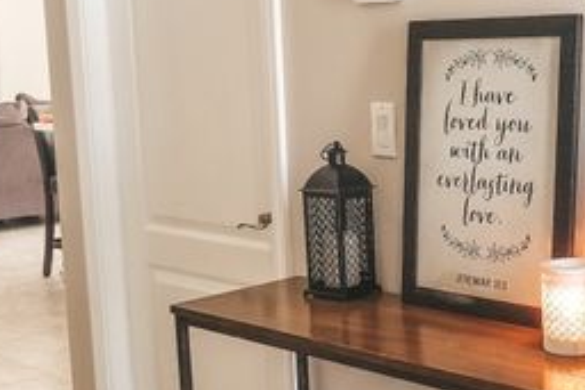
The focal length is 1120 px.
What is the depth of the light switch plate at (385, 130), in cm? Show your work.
Endpoints: (383, 101), (383, 158)
Real size ≈ 12.2 cm
Size in pixels = 158 - 101 = 57 px
Distance = focal length * real size / size in pixels = 1120 * 12.2 / 57 = 239.7 cm
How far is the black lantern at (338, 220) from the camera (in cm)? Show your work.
Endpoints: (333, 141), (342, 299)
Real size ≈ 33.2 cm
Size in pixels = sqrt((342 - 333)^2 + (299 - 141)^2) = 158 px
Distance = focal length * real size / size in pixels = 1120 * 33.2 / 158 = 235.3 cm
